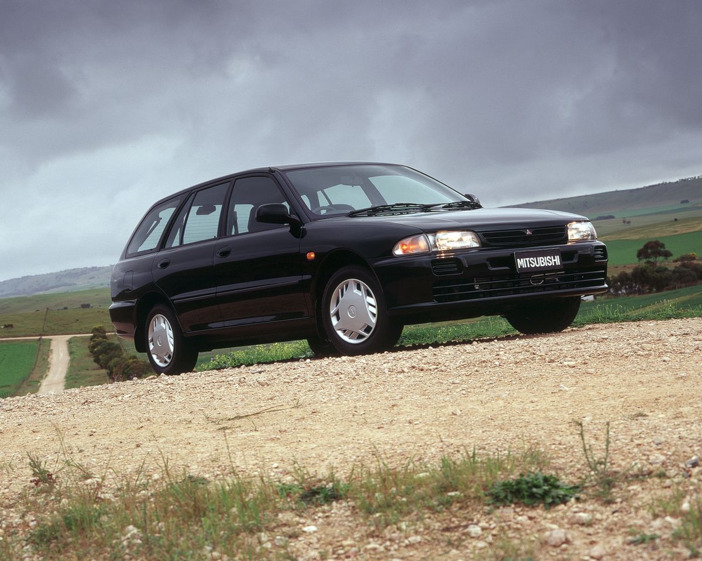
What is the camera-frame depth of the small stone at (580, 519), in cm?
310.4
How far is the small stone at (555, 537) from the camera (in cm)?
294.3
